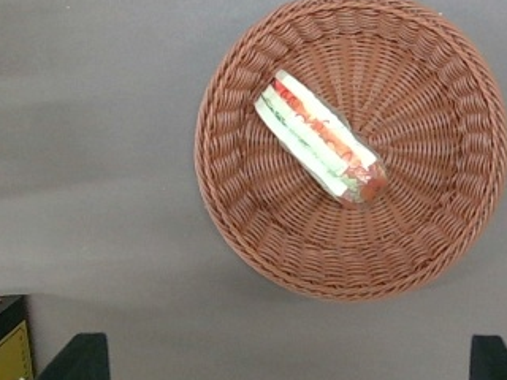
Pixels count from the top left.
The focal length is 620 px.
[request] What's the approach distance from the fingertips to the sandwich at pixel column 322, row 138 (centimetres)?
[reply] about 36.6 centimetres
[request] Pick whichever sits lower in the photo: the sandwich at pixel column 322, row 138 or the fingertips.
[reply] the fingertips
